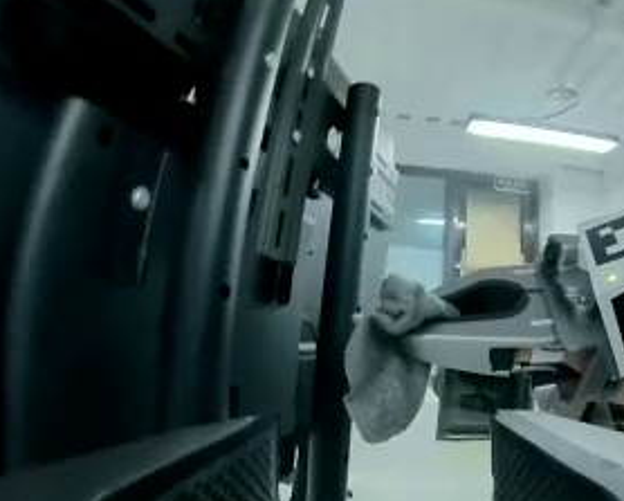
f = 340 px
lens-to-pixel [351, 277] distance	40.5 cm.
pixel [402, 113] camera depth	293.8 cm.
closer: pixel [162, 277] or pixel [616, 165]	Pixel [162, 277].
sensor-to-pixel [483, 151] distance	300.1 cm.
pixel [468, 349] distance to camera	19.2 cm.
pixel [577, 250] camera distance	17.8 cm.
